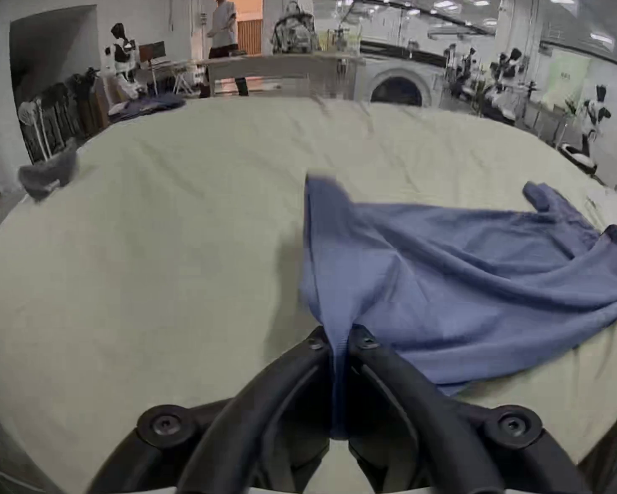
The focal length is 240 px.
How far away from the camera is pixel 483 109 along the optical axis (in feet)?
9.674

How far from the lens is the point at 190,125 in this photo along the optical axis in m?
0.552

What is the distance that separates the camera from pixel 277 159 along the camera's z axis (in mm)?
408

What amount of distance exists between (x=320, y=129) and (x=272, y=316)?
0.467 metres

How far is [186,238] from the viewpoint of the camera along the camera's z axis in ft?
0.890

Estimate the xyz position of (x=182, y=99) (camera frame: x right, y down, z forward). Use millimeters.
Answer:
(-512, -552, 739)

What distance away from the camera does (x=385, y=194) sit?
1.116 feet

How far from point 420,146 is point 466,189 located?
183 millimetres

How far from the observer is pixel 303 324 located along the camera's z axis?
208 mm

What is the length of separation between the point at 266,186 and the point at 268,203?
41mm

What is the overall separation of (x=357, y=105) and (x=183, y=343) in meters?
0.854

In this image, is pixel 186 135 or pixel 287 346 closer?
pixel 287 346

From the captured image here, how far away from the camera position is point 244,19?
151.89 inches

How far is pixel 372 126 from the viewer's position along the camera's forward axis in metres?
0.561

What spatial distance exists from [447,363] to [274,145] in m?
0.455

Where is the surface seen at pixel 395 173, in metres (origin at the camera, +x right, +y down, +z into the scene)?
(0.153, -0.129, 0.390)

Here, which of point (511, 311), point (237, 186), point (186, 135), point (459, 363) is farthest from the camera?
point (186, 135)

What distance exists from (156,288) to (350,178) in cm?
31.1

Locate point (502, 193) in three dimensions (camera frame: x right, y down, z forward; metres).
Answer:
(0.384, -0.099, 0.362)

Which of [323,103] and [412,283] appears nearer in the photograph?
[412,283]

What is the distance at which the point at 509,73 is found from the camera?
2.286 metres

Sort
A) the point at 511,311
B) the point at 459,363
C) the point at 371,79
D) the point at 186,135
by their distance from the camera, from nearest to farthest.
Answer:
the point at 459,363
the point at 511,311
the point at 186,135
the point at 371,79
